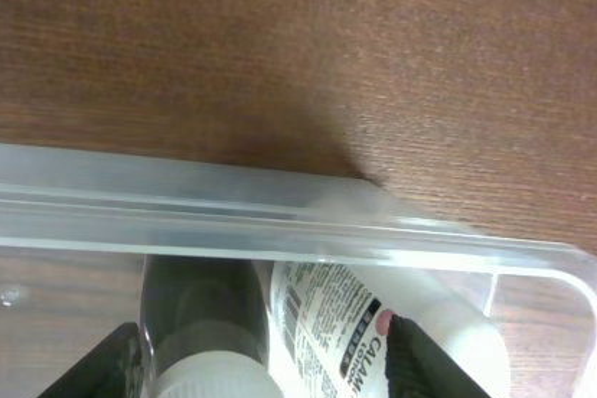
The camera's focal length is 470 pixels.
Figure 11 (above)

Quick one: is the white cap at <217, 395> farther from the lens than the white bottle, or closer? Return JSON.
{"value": "closer"}
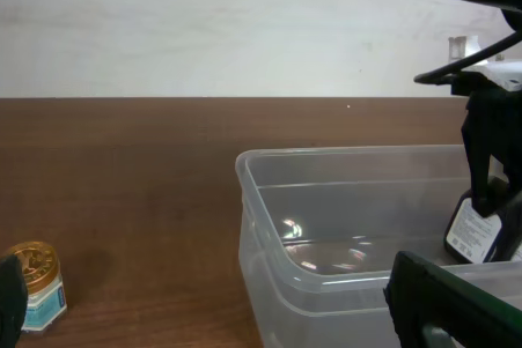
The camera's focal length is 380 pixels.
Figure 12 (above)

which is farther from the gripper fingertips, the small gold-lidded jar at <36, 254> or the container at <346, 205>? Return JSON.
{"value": "container"}
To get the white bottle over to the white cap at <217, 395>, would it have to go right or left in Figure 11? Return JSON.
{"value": "left"}
